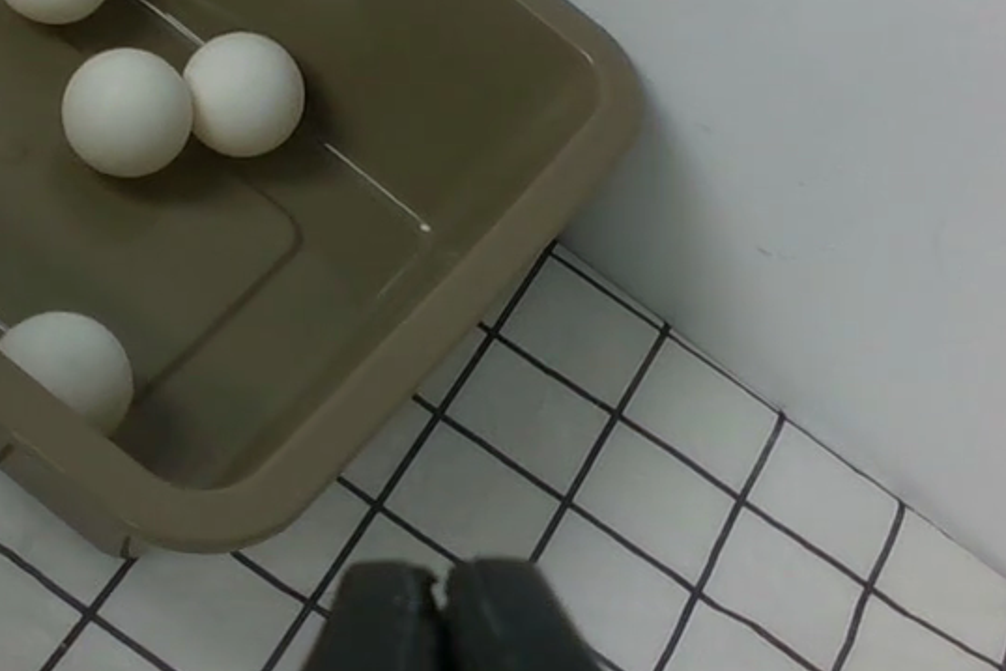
**Question:** What gripper opening do I need for the table tennis ball @ (129,99)? Give it in meters.
**Answer:** Best guess: 0.039 m.

**Question:** What's the range from the camera to the table tennis ball @ (129,99)? Give it in meters.
**Answer:** I'd estimate 0.512 m.

